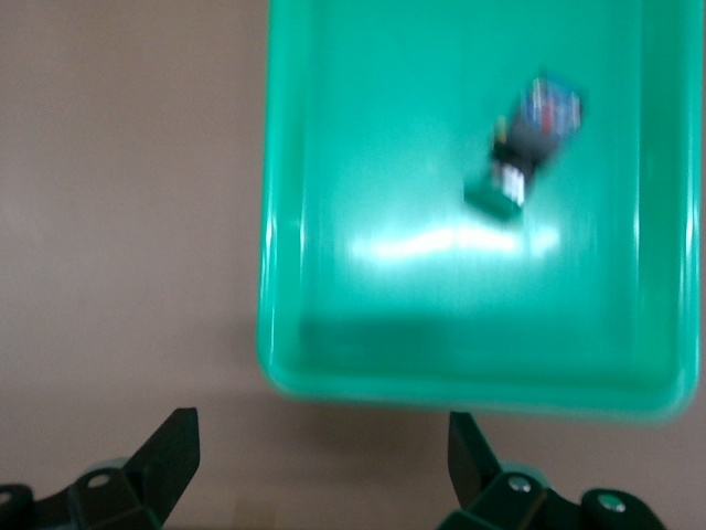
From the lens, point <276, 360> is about 261 millimetres away.
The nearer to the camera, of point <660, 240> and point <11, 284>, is point <660, 240>.
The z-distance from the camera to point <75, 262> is 310 millimetres.
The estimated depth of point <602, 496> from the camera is 98 millimetres.
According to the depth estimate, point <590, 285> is 261 millimetres from the camera.
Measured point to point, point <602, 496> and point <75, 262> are 343 millimetres apart.
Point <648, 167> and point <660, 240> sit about 45 millimetres from each other.
